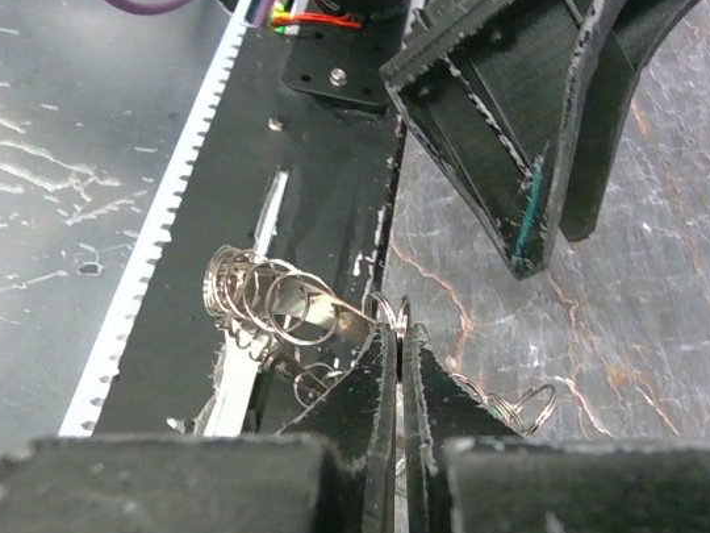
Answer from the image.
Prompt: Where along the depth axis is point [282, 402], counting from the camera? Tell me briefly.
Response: Roughly 284 millimetres.

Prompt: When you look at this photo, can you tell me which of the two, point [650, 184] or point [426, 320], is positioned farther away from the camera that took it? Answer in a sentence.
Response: Point [650, 184] is more distant.

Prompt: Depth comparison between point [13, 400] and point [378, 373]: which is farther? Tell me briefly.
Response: Point [13, 400], I'd say.

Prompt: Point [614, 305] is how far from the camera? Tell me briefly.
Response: 320 millimetres or so.

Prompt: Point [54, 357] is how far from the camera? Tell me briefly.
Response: Estimated at 286 millimetres.

